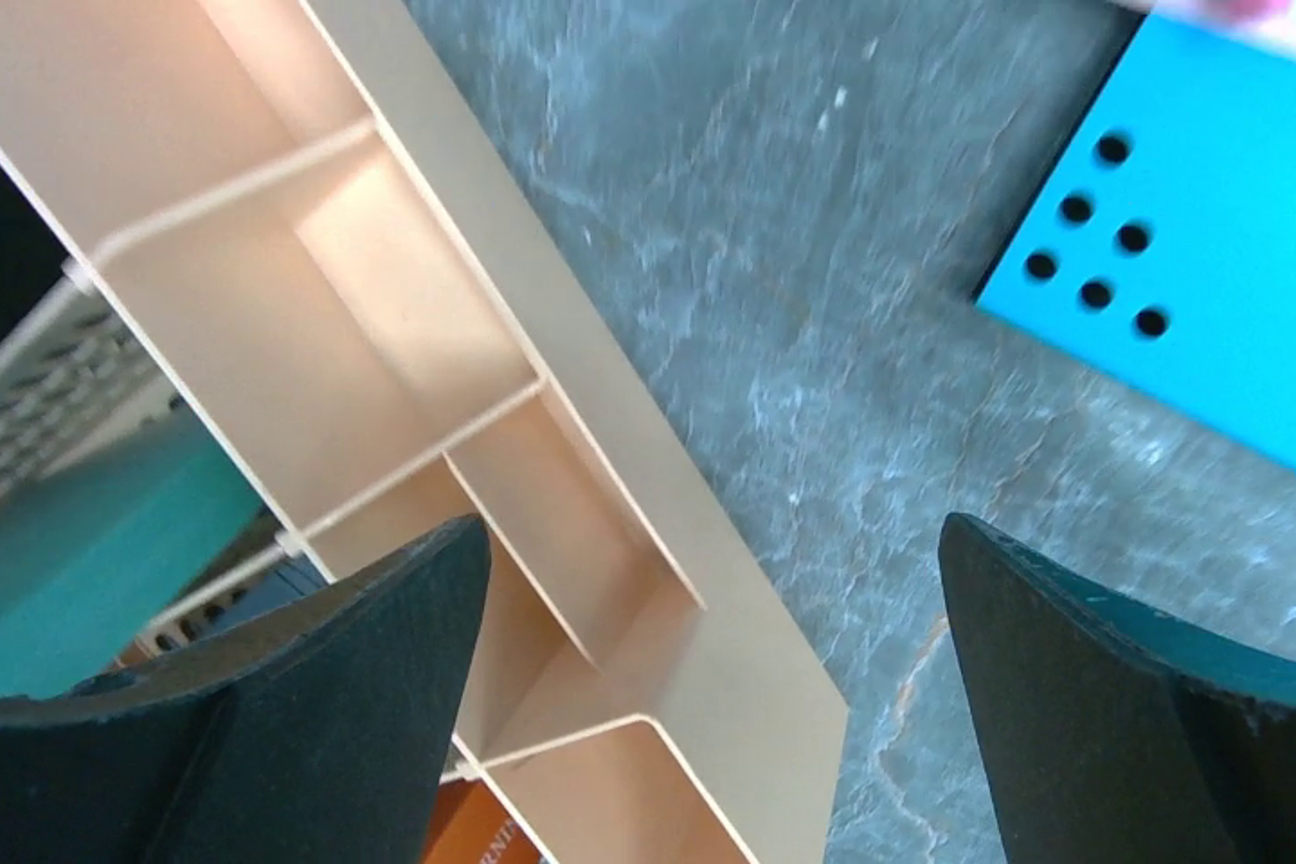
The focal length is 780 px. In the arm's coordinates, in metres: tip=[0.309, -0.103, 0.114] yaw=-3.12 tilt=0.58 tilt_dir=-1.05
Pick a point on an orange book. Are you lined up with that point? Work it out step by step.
Orange book: pixel (459, 819)
Where the gripper would land: (814, 379)
Error right in the image ≈ -0.105 m
Error up in the image ≈ -0.147 m
Image right, in the arm's axes = (cos(yaw), sin(yaw)) = (cos(-3.12), sin(-3.12)) = (-1.000, -0.022)
Image up, in the arm's axes = (-sin(yaw), cos(yaw)) = (0.022, -1.000)
Move = error right × image right + error up × image up = -0.105 × (-1.000, -0.022) + (-0.147) × (0.022, -1.000) = (0.102, 0.149) m
Target = tip + move = (0.309, -0.103) + (0.102, 0.149) = (0.411, 0.046) m
Length of the move = √(0.102² + 0.149²) = 0.181 m
Lined up (within 0.02 m)? 0.181 ≥ 0.02, so no
